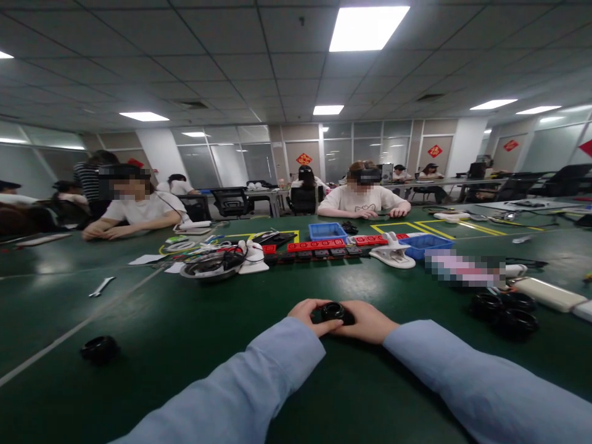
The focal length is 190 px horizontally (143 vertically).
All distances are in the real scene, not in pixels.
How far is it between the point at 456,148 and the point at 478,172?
2751mm

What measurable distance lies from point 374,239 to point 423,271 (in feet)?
0.636

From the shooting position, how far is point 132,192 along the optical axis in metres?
1.228

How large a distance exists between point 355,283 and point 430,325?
7.99 inches

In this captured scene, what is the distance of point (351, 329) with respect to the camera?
0.971ft

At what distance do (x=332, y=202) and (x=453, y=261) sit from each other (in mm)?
847

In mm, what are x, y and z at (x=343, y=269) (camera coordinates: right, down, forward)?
(136, 182, 538)

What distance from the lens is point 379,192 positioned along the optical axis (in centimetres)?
122.7

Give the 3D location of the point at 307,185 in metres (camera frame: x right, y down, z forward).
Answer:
(0.141, -0.586, 2.358)

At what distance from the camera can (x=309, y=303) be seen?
34.0 cm

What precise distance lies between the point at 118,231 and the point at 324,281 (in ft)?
4.063

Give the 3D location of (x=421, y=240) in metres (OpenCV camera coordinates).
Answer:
(0.436, 0.087, 0.628)

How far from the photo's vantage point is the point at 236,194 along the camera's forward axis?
3353 millimetres

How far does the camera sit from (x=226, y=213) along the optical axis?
9.668 feet

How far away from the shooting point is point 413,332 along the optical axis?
260 millimetres

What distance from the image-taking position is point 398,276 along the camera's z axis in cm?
48.2

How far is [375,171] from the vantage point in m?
1.093

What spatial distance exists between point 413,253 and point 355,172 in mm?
772
